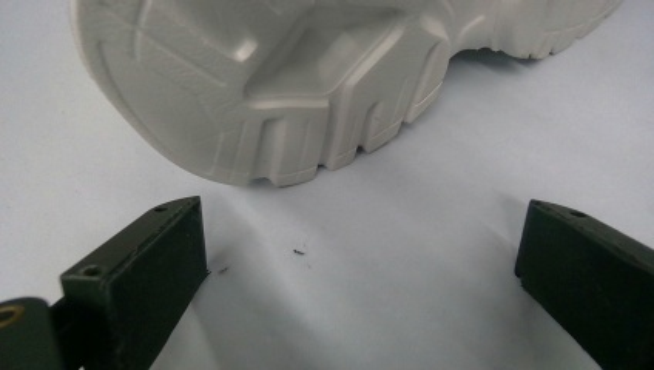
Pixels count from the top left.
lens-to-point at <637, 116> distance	0.12 m.
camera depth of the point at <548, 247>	0.07 m.
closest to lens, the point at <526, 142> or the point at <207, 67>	The point at <207, 67>.
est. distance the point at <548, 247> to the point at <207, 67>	0.08 m.
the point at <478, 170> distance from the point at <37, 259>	0.14 m.
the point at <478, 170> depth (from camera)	0.11 m.
